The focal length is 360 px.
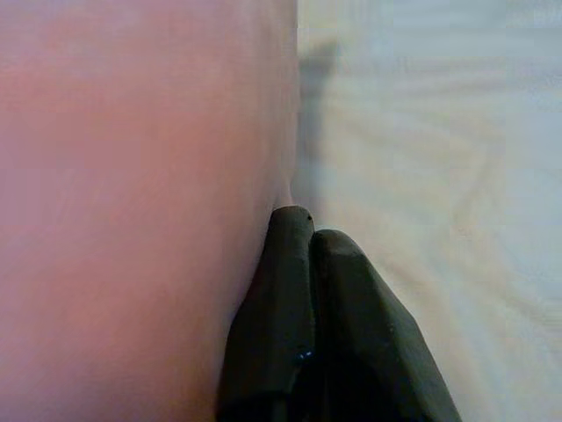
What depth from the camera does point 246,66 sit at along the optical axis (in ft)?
0.272

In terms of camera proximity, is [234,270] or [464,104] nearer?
[234,270]

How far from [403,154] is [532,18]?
15.5cm

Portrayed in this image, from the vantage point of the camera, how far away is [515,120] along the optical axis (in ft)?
0.669

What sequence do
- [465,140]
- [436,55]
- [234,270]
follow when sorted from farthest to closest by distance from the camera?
[436,55] > [465,140] > [234,270]

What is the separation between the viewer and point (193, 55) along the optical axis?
7.6 cm

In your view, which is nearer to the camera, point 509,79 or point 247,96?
point 247,96

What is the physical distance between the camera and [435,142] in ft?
0.683

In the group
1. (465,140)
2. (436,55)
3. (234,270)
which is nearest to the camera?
(234,270)

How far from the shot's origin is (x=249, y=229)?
6.9 centimetres

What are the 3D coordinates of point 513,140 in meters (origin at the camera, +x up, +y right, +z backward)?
(0.038, 0.129, -0.196)

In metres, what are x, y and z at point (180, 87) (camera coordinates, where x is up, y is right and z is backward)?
(0.024, -0.020, -0.070)

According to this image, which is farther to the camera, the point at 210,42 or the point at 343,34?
the point at 343,34

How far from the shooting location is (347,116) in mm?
241

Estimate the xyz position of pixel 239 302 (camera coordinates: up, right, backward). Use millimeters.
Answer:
(-16, -7, -62)

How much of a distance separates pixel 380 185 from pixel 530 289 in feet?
0.277

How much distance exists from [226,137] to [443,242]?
13.8 centimetres

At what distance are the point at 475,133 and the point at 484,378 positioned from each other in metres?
0.133

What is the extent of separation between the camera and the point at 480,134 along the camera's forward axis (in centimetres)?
20.4

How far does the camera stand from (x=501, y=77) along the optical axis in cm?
22.7

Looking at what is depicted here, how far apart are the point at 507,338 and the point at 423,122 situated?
131 millimetres

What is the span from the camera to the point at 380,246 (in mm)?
178

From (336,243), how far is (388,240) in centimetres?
11.3
